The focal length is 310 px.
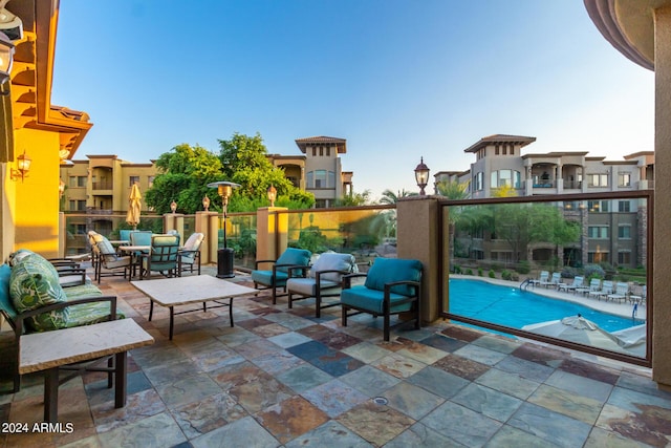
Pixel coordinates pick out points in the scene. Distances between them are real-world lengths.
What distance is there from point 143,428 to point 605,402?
298 cm

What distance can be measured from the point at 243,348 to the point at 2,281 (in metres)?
1.87

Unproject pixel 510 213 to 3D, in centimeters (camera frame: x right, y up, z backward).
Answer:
(206, 12, -371)

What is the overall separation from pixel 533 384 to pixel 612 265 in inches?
63.0

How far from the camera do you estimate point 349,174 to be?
32.8 meters

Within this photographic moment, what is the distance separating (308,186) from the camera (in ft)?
80.6

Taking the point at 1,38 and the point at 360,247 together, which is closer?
the point at 1,38

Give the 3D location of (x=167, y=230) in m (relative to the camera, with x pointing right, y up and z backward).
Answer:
(-5.60, -0.21, -10.48)

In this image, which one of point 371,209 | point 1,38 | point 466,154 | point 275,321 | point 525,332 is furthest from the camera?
point 466,154

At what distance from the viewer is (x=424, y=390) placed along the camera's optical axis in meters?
2.28

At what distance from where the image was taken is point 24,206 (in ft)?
21.1

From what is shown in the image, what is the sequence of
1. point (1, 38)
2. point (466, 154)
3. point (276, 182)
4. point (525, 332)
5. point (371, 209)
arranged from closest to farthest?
point (1, 38)
point (525, 332)
point (371, 209)
point (276, 182)
point (466, 154)

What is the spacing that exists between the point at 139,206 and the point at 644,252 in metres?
10.6

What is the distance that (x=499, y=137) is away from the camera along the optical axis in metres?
24.1

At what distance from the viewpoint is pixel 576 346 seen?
2898 mm

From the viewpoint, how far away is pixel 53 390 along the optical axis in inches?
70.1

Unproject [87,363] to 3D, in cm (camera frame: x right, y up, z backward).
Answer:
(-174, -98, -220)

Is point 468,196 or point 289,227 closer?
point 289,227

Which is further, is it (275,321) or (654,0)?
(275,321)

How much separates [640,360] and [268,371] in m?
3.06

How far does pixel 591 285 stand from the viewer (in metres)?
3.35

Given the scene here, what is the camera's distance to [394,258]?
4.05 metres

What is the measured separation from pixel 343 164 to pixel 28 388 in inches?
1117
